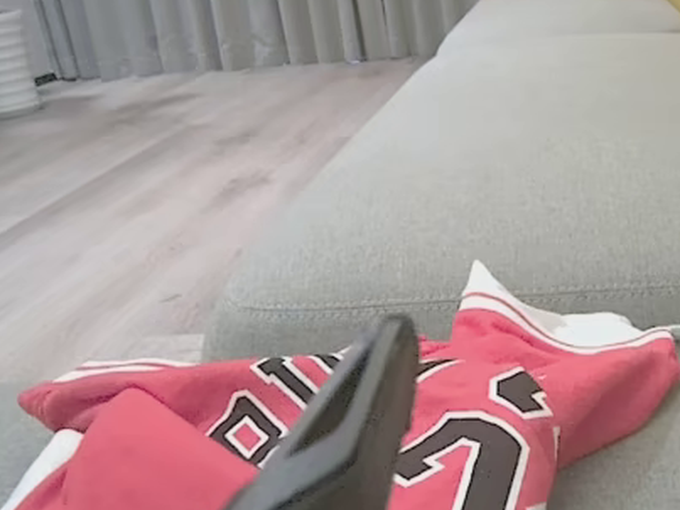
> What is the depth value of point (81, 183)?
239.1 cm
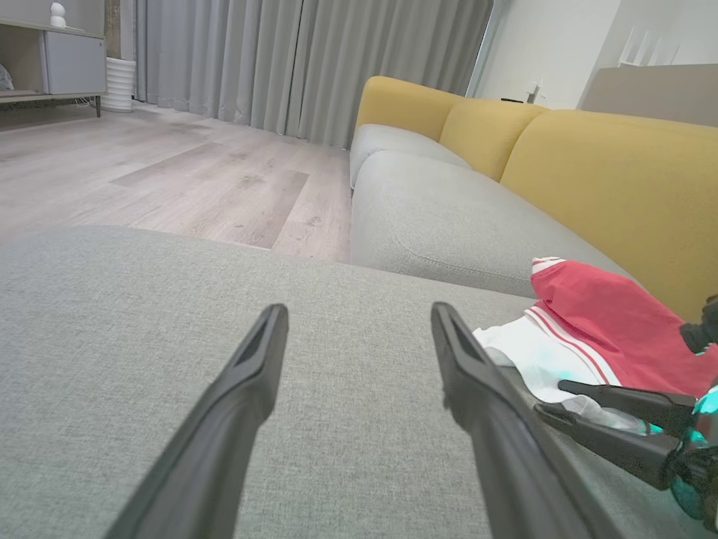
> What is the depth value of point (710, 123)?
103.7 cm
